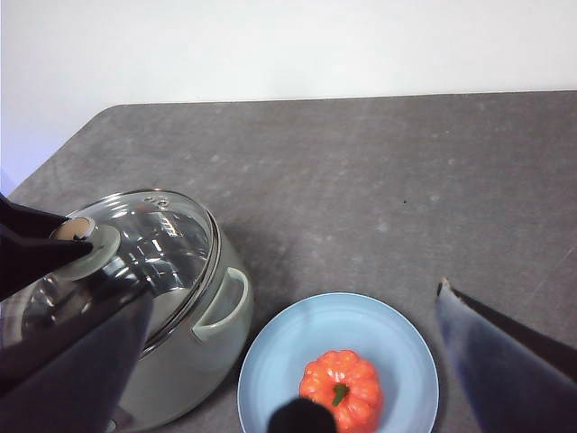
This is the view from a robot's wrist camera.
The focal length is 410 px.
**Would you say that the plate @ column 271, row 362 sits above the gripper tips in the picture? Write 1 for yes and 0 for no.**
0.

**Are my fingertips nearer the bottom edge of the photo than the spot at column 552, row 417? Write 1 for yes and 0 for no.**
0.

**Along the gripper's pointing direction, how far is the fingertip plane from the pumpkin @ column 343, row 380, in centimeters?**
17.7 centimeters forward.

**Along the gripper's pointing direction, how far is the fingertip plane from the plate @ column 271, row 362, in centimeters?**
24.7 centimeters forward.

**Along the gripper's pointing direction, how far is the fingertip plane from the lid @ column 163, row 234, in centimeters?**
35.1 centimeters forward.

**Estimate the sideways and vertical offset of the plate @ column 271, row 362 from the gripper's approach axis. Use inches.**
The alignment correction needed for the plate @ column 271, row 362 in the end effector's frame is 1.0 inches to the left and 9.6 inches down.

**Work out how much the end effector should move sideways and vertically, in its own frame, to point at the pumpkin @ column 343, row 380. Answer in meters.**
Move the gripper 0.044 meters to the right and 0.203 meters down.

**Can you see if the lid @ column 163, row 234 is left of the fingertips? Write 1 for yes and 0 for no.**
1

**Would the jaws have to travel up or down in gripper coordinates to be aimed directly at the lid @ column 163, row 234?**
In gripper coordinates, pointing straight at the lid @ column 163, row 234 requires the gripper to move down.

